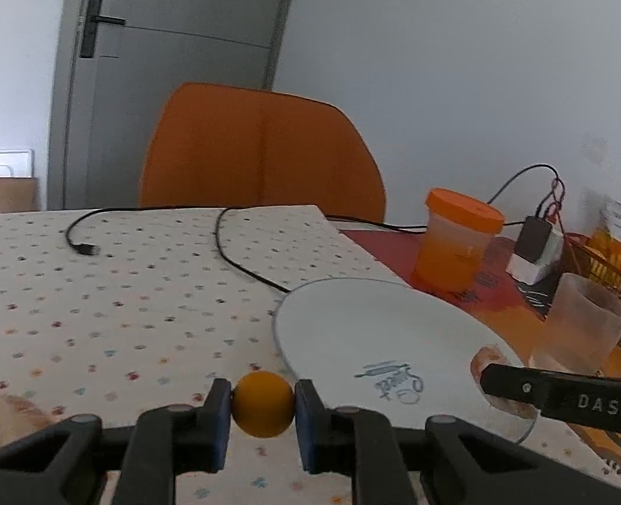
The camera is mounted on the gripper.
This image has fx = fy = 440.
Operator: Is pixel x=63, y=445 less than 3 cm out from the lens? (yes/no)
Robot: no
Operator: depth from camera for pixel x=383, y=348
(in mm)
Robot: 356 mm
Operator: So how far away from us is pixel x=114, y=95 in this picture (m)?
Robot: 1.445 m
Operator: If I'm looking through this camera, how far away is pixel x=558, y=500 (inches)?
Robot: 2.2 in
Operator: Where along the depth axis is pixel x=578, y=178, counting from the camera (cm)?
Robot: 76.4 cm
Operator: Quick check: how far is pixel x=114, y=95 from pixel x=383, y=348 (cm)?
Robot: 149.6 cm
